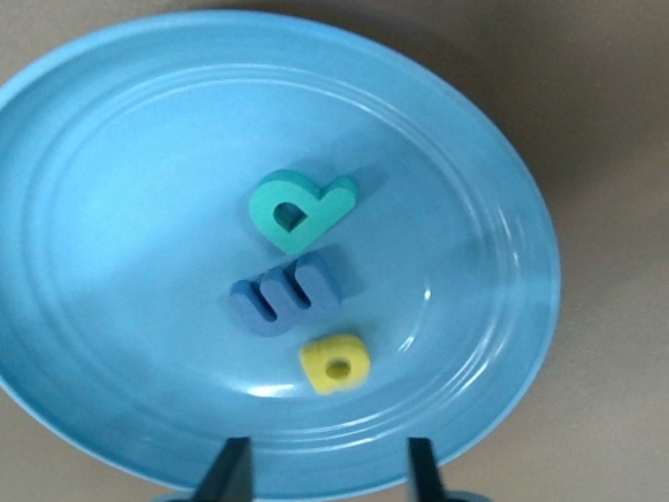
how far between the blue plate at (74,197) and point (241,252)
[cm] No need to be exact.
Roughly 5 centimeters
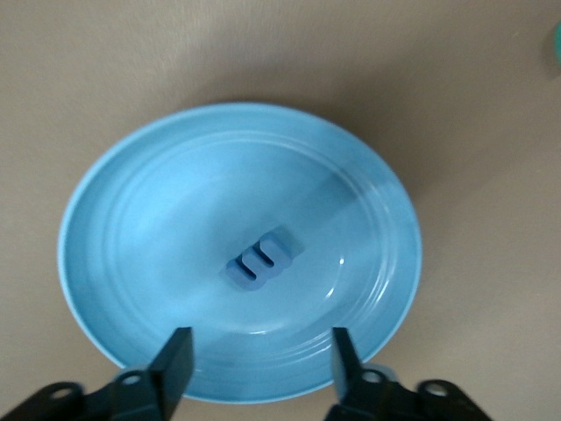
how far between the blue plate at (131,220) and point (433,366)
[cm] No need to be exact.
Roughly 24 centimeters
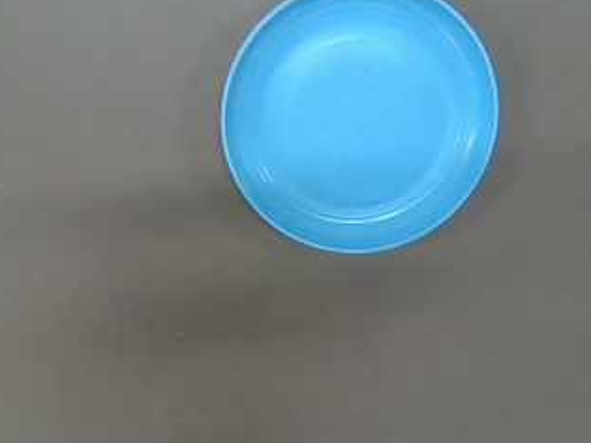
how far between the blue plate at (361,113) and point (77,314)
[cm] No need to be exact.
Roughly 27 centimeters
